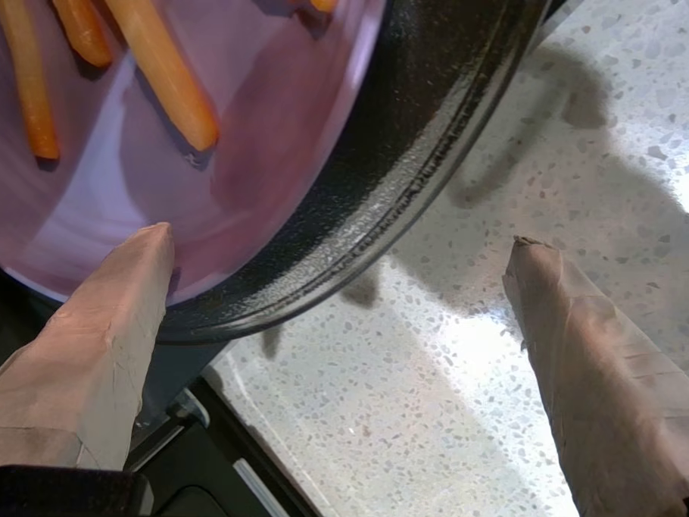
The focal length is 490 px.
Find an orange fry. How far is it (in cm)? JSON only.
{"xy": [158, 57], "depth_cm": 13.8}
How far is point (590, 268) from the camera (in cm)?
16.8
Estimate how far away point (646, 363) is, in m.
0.08
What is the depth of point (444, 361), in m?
0.20
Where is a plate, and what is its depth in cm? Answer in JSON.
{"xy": [43, 214], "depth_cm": 17.5}
